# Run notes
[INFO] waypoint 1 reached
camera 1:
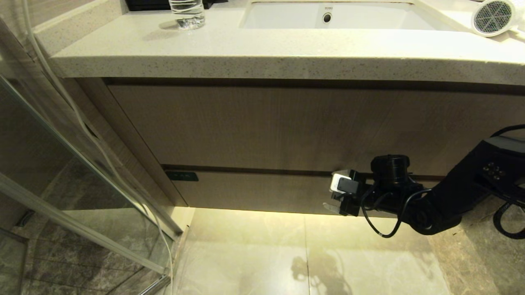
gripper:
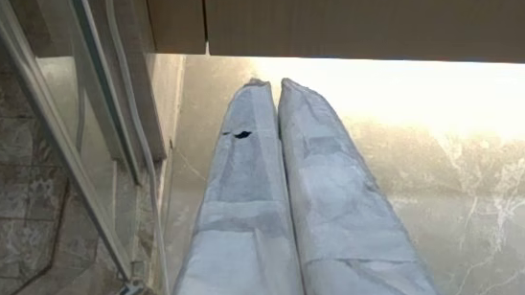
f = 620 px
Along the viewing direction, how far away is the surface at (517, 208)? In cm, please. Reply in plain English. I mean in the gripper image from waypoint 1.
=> About 83.7 cm.
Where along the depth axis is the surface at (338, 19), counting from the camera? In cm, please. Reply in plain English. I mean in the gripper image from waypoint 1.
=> Approximately 65.6 cm.
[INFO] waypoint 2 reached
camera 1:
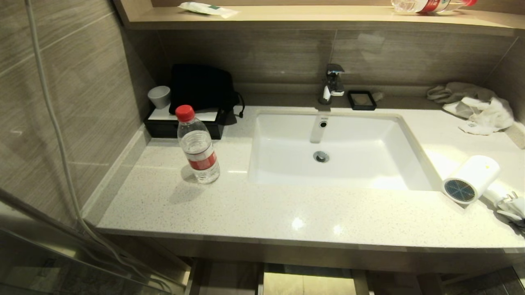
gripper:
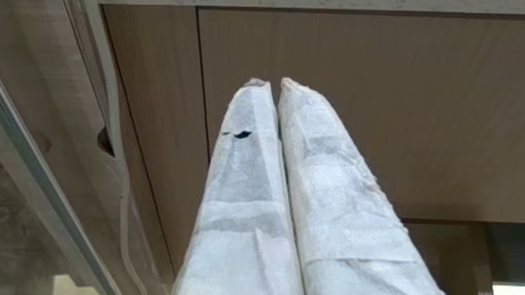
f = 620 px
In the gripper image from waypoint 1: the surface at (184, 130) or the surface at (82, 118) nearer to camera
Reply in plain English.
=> The surface at (82, 118), it seems.
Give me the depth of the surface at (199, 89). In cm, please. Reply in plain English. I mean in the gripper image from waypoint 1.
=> Close to 91.8 cm.
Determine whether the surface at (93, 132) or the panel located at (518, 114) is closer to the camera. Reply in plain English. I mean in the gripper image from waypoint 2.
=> The surface at (93, 132) is the nearer one.
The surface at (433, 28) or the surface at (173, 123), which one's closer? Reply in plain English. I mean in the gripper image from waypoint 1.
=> Closer: the surface at (433, 28)
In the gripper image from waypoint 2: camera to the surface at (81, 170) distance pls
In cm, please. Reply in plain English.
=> About 42.5 cm.
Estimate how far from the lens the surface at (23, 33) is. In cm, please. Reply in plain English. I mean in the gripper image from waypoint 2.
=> Somewhere near 32.1 cm.
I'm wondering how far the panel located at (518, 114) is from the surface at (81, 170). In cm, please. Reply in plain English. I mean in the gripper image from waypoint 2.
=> Roughly 31.6 cm.
